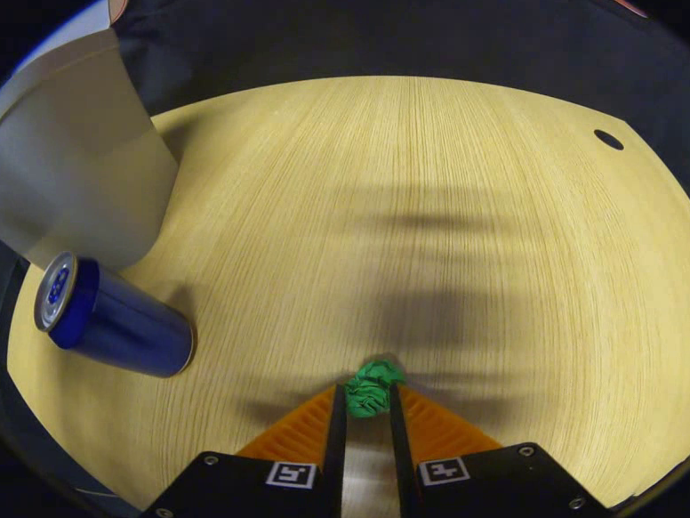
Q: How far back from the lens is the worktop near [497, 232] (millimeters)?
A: 232
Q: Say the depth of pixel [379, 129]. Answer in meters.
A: 0.330
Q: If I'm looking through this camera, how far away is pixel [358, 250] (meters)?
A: 0.243
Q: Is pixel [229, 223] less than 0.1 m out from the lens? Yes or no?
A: no
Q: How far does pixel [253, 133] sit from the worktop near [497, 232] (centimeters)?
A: 35.4
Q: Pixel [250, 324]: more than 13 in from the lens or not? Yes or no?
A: no
